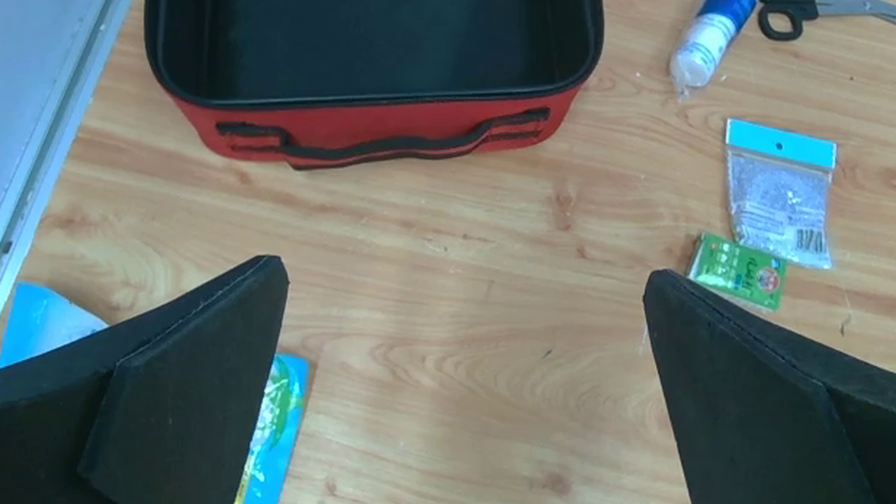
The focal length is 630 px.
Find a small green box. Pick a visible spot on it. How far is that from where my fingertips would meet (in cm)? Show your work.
Where the fingertips would meet: at (462, 276), depth ≈ 14.9 cm
Small green box: at (734, 270), depth ≈ 39.4 cm
Forward = object depth − fingertip depth = 39.4 − 14.9 = 24.5 cm
Right of the fingertips ≈ 17.0 cm
Down from the fingertips ≈ 2.7 cm
Total distance = √(forward² + right² + down²) = √(24.5² + 17.0² + 2.7²) = 29.9 cm
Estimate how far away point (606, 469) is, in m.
0.37
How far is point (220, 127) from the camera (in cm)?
34.8
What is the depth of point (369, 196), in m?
0.41
